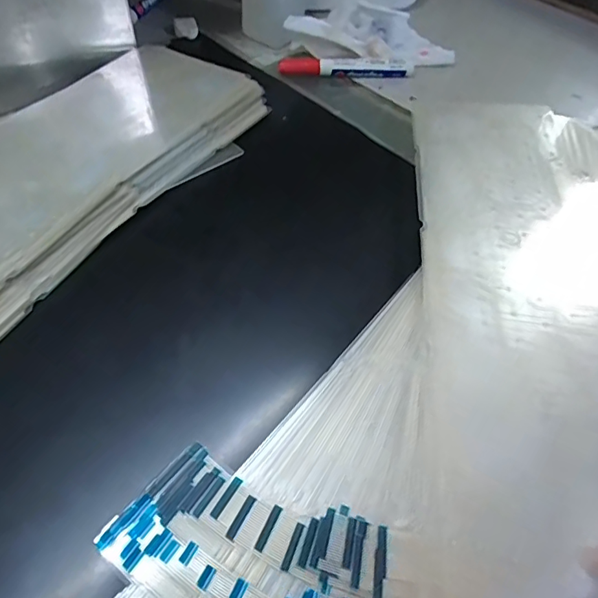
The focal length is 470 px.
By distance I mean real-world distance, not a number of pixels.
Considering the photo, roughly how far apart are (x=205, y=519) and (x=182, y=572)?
2.2 cm

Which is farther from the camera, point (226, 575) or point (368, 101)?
point (368, 101)

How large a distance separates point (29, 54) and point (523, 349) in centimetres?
45.3

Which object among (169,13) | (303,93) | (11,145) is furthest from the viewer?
(169,13)

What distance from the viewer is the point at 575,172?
1.259 ft

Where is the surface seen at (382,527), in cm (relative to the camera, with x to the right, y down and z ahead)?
(3.7, 10.3, 21.2)

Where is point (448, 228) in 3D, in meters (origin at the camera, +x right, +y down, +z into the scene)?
(0.104, -0.050, 0.330)

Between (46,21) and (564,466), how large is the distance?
0.496m

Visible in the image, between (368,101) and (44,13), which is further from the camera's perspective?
(368,101)

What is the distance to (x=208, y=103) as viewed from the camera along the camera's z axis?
1.338 feet

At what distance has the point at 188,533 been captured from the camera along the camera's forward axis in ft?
0.687

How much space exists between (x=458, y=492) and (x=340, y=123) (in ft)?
1.125

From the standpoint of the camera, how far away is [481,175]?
1.199 feet

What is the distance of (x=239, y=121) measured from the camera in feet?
1.355

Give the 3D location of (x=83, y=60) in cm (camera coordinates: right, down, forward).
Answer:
(-19.7, -21.8, 43.1)

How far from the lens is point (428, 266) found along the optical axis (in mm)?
309

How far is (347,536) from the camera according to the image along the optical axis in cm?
21.0

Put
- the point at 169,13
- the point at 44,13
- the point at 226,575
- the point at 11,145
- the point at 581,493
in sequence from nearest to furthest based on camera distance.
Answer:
the point at 226,575, the point at 581,493, the point at 11,145, the point at 44,13, the point at 169,13

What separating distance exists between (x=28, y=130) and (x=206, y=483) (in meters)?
0.298

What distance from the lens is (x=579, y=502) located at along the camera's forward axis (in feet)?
0.745

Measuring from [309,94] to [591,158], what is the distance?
261 mm

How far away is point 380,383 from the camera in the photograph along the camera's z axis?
10.31 inches

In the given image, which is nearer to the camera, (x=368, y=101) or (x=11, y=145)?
(x=11, y=145)
